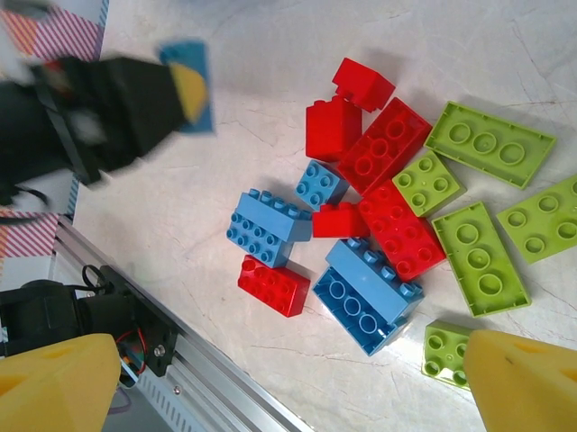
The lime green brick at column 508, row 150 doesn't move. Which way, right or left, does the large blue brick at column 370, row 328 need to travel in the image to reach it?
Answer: Right
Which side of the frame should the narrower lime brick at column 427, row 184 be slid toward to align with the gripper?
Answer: Left
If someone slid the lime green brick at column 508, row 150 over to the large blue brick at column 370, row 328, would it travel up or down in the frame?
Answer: Down
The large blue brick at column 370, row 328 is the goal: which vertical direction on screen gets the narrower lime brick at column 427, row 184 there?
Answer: Down
